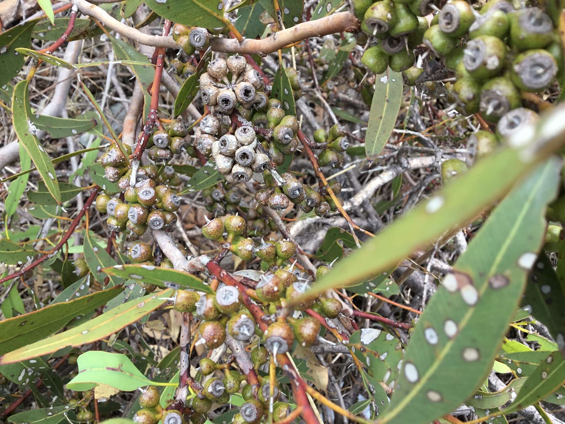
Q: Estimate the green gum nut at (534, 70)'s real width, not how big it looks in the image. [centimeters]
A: 1.2 centimetres.
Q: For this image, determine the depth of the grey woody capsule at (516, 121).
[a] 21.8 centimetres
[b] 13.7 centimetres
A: [b] 13.7 centimetres
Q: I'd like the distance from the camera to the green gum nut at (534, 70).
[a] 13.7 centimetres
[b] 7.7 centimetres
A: [a] 13.7 centimetres
